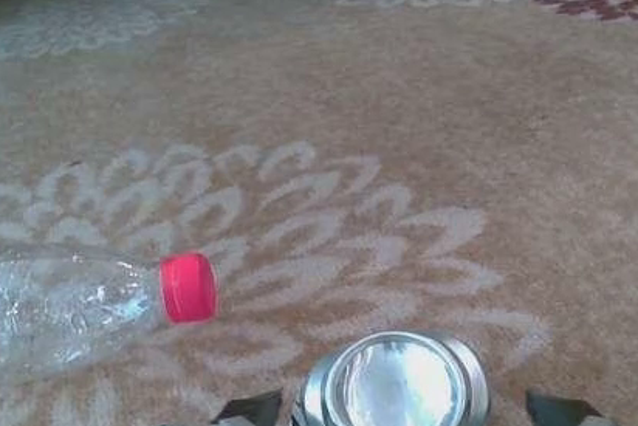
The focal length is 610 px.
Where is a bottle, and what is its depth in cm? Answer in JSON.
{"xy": [2, 316], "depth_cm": 26.2}
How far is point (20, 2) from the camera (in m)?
0.871
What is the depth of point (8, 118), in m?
0.536
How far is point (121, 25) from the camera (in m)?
0.728
